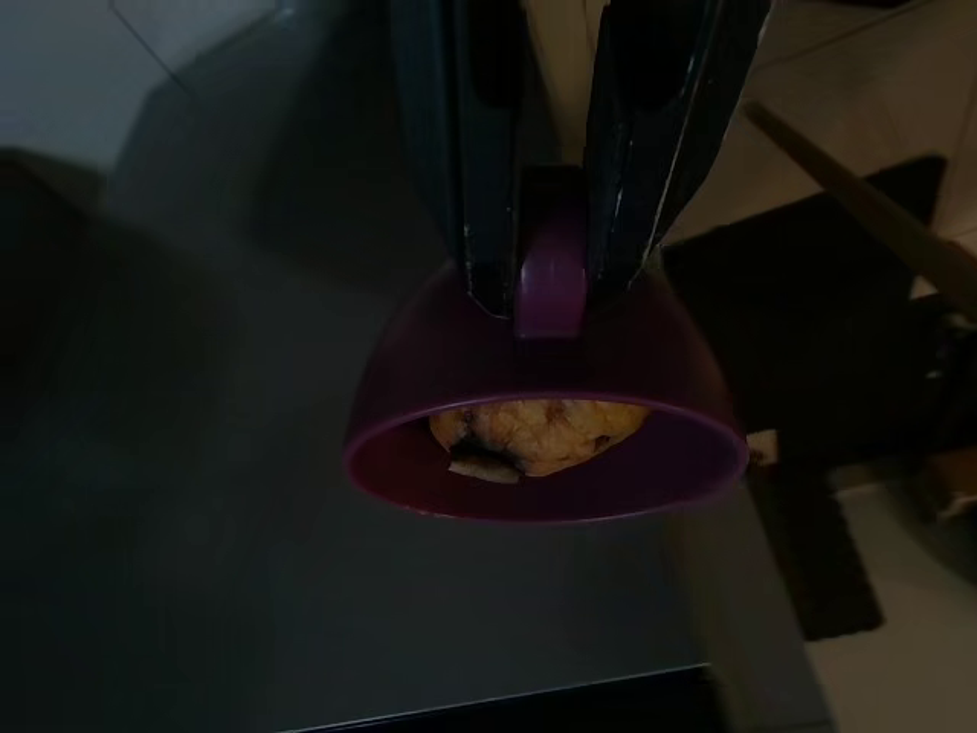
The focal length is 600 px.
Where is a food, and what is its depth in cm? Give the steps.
Pixel: (496, 442)
Endpoints: (446, 449), (638, 428)
Size in pixels = sqrt((638 - 446)^2 + (449 - 428)^2) = 193 px
Actual size ≈ 5.2 cm
Depth = focal length * actual size / size in pixels = 600 * 5.2 / 193 = 16.2 cm
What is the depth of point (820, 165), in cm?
84.5
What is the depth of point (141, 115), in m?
0.83
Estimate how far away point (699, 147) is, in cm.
7.3
